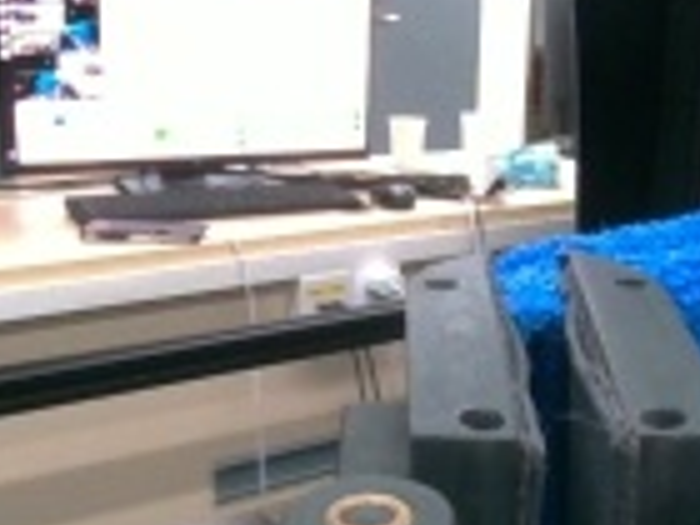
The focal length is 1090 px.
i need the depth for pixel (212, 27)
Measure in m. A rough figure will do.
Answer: 1.7
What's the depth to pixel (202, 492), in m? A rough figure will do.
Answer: 1.5
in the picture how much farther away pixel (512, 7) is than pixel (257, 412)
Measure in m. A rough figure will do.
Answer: 3.3
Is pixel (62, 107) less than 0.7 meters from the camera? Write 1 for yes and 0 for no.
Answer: 0
